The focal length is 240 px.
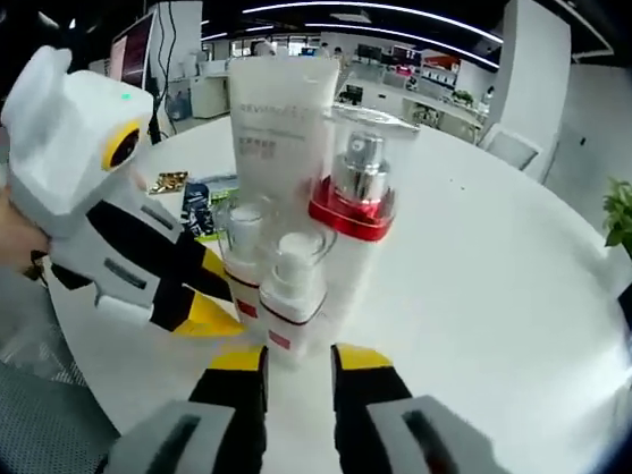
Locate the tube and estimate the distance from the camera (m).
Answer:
[280,111], 0.097 m

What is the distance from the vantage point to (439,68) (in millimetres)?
3407

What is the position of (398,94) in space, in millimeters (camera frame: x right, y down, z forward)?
(814, -1362, 1900)

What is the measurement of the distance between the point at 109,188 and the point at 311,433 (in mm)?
208

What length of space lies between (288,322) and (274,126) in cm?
9.6

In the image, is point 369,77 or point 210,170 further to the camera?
point 369,77

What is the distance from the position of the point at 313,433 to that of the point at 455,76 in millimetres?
5441

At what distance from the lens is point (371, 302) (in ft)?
0.703

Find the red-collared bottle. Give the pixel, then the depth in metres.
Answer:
(357, 202), 0.098 metres

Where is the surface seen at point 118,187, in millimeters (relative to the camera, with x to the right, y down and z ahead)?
(-123, -32, 110)

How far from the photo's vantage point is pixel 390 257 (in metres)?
0.260

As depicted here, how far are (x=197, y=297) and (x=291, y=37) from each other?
19.524ft

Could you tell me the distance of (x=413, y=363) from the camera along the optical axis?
0.170m

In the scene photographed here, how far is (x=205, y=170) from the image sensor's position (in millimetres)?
379

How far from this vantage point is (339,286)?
0.396ft

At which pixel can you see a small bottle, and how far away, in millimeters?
(292,293), 103 millimeters

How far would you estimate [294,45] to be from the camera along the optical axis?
13.445ft

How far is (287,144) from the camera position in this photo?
105 millimetres

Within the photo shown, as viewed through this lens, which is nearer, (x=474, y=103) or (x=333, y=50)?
(x=474, y=103)

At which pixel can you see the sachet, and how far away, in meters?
(199,205), 0.297 meters
